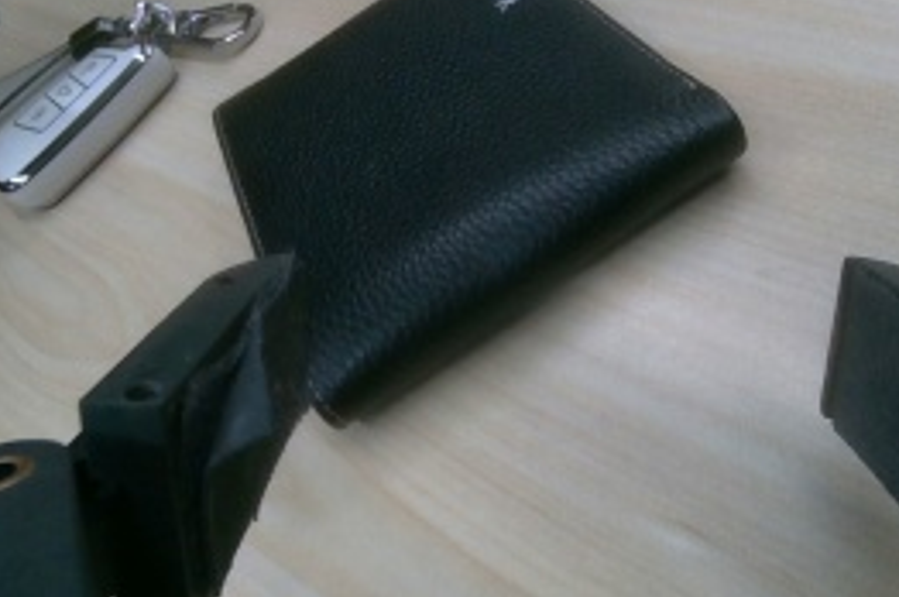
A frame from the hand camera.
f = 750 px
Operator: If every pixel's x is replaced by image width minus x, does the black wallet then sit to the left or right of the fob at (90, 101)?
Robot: left
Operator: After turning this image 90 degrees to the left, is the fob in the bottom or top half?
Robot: bottom
